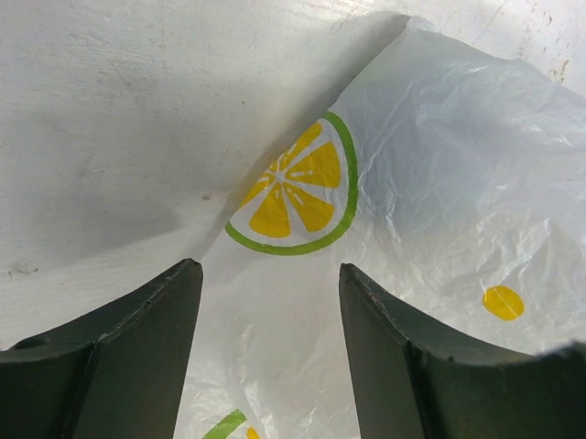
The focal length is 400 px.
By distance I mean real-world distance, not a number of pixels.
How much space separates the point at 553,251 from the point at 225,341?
132mm

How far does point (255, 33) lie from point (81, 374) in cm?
12.1

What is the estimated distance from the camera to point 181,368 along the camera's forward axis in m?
0.122

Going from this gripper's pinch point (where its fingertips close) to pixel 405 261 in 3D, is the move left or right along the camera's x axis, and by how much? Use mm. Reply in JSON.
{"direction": "right", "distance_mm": 49}

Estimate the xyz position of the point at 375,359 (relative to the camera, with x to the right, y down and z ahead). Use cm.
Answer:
(1.9, 3.2, 9.1)

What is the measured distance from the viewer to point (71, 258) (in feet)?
0.480

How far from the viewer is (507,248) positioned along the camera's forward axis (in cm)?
11.9

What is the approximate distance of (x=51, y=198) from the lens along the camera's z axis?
0.432 ft

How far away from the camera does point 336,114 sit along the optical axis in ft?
0.486

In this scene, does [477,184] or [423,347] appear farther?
[477,184]

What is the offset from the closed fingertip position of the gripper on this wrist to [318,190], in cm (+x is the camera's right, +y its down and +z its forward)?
(1.9, -3.0, 0.5)

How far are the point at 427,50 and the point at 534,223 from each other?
7.0 centimetres

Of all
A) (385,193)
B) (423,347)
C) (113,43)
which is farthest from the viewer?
(385,193)

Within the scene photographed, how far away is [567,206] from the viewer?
0.118 m

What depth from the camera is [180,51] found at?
13.0cm

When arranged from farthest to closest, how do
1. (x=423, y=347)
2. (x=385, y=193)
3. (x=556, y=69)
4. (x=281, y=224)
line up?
1. (x=556, y=69)
2. (x=281, y=224)
3. (x=385, y=193)
4. (x=423, y=347)

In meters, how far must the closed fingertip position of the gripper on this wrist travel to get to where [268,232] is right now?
0.022

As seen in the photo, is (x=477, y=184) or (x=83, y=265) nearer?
(x=477, y=184)

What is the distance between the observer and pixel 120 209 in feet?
0.481

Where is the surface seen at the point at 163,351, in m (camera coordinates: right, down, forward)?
(-0.034, 0.035, 0.104)

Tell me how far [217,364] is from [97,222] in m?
0.082

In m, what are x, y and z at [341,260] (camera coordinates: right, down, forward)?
(0.019, 0.016, 0.157)

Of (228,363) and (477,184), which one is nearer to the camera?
(477,184)

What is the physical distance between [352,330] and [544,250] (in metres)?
0.061

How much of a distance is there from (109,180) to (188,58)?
5.1 cm

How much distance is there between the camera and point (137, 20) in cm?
11.9

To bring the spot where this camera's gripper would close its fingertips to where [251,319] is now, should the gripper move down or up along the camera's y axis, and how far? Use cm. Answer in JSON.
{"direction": "down", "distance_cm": 2.6}
